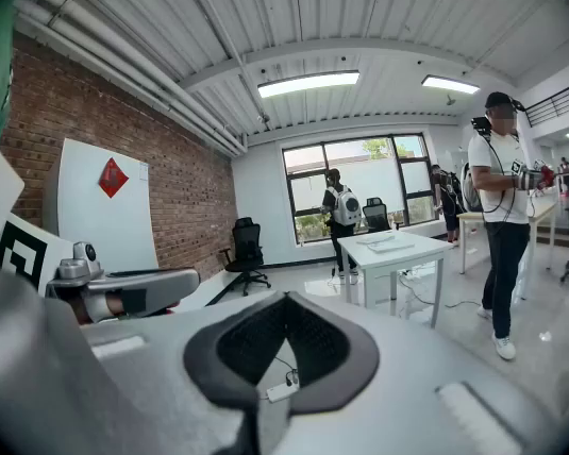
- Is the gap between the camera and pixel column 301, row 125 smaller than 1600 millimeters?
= no
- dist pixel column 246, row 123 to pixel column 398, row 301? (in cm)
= 353.6
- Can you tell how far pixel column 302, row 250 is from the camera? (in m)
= 3.294
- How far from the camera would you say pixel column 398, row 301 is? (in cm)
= 140.6
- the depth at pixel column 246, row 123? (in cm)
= 258.9
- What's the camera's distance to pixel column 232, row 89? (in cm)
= 167.0
